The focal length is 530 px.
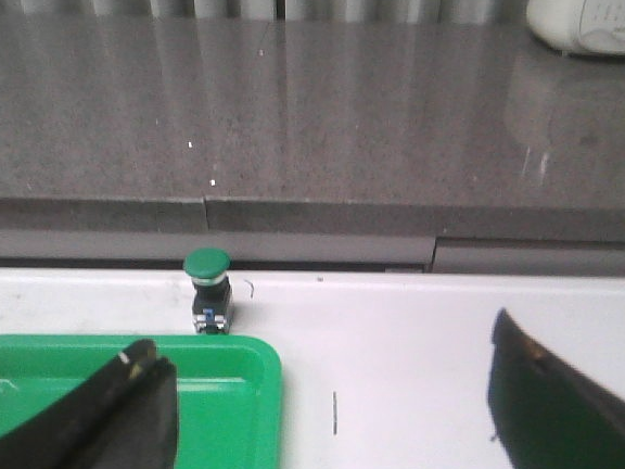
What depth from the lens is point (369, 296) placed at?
53.0 cm

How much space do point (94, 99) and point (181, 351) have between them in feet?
1.29

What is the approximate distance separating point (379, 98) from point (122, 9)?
0.62 m

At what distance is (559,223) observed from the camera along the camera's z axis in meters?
0.51

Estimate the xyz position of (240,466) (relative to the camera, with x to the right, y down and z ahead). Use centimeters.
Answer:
(-5.2, 16.7, 39.1)

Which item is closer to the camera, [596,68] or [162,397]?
[162,397]

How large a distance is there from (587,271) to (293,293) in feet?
1.01

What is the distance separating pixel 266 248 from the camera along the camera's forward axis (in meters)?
0.55

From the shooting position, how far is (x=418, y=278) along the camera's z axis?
55.2 centimetres

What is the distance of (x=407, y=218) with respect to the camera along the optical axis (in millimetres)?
509

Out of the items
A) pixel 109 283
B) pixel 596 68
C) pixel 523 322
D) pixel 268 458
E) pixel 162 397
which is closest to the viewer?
pixel 162 397

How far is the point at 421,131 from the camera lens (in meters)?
0.62

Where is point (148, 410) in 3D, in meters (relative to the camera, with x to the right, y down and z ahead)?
(-0.031, 0.033, 0.102)

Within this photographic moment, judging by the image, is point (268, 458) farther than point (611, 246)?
No

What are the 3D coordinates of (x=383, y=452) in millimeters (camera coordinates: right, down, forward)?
(53, 161, 400)

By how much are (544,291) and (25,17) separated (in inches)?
37.93

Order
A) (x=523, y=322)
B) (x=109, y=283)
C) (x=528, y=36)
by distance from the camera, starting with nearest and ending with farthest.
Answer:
(x=523, y=322), (x=109, y=283), (x=528, y=36)

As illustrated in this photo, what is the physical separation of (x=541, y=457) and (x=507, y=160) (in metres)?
0.52

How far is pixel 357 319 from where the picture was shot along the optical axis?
1.660ft

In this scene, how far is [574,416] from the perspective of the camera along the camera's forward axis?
0.08 metres

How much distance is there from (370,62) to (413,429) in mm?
570

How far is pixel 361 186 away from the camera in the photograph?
0.52 metres

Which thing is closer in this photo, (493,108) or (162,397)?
(162,397)
